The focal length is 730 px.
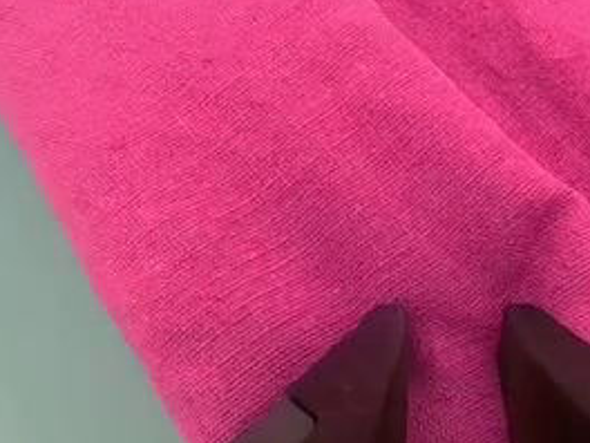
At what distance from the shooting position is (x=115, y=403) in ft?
0.441

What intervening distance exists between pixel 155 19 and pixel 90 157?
3.0cm

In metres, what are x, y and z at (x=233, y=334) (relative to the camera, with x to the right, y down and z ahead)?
(-0.009, 0.018, 0.118)

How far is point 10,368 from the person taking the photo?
0.468 feet

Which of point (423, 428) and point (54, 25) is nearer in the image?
point (423, 428)

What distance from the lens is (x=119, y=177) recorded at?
133mm

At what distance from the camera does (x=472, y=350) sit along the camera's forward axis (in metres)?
0.110

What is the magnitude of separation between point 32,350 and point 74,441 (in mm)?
20

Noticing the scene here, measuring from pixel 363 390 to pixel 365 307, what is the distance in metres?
0.040

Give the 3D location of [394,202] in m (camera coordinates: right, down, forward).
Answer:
(0.017, -0.003, 0.119)

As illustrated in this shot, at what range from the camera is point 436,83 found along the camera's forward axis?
0.406ft

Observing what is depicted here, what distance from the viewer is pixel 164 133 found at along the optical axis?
0.134 metres

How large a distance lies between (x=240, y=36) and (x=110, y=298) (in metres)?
0.053

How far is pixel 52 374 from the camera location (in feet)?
0.457

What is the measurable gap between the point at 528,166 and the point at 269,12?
5.6cm

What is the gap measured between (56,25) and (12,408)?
0.241ft

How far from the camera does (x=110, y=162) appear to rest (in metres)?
0.134

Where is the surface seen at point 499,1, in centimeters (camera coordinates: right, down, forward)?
(3.9, -4.2, 13.4)

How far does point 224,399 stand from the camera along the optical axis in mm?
115
